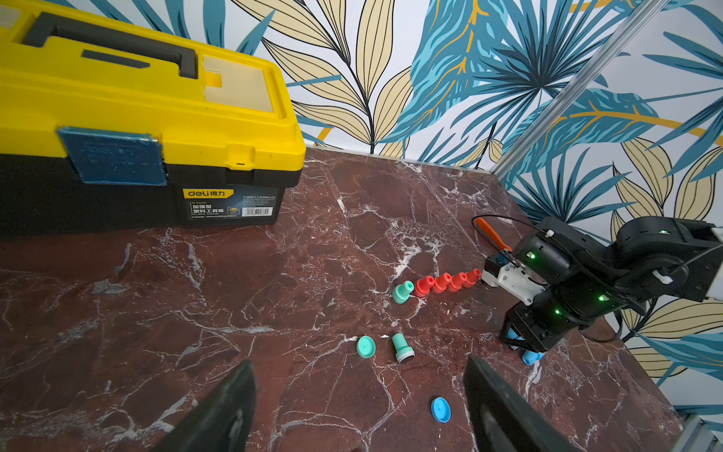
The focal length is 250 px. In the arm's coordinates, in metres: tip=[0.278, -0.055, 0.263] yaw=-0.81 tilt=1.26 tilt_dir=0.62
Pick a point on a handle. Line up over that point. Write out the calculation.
Handle: pixel (114, 38)
Spot straight below the gripper: (265, 440)
Gap right in the image ~ -0.250 m
Gap up in the image ~ 0.285 m
Image right, in the arm's axes = (cos(yaw), sin(yaw)) = (cos(-0.81), sin(-0.81)) = (0.689, -0.724)
Image up, in the arm's axes = (-sin(yaw), cos(yaw)) = (0.724, 0.689)
Move = gap right * image right + gap up * image up = -0.250 * (0.689, -0.724) + 0.285 * (0.724, 0.689) = (0.034, 0.377) m
Goal = tip + move = (0.278, -0.055) + (0.034, 0.377) = (0.312, 0.322) m
Distance to move = sqrt(0.034**2 + 0.377**2) = 0.379 m
Lined up to begin with (within 0.02 m)? 0.379 >= 0.02, so no
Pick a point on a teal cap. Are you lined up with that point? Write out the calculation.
Teal cap: pixel (365, 344)
Spot straight below the gripper: (265, 440)
Gap right in the image ~ 0.111 m
Gap up in the image ~ 0.104 m
Image right, in the arm's axes = (cos(yaw), sin(yaw)) = (cos(-0.81), sin(-0.81)) = (0.689, -0.724)
Image up, in the arm's axes = (-sin(yaw), cos(yaw)) = (0.724, 0.689)
Move = gap right * image right + gap up * image up = 0.111 * (0.689, -0.724) + 0.104 * (0.724, 0.689) = (0.152, -0.009) m
Goal = tip + move = (0.278, -0.055) + (0.152, -0.009) = (0.430, -0.064) m
Distance to move = sqrt(0.152**2 + (-0.009)**2) = 0.152 m
Lined up (within 0.02 m)? 0.152 >= 0.02, so no
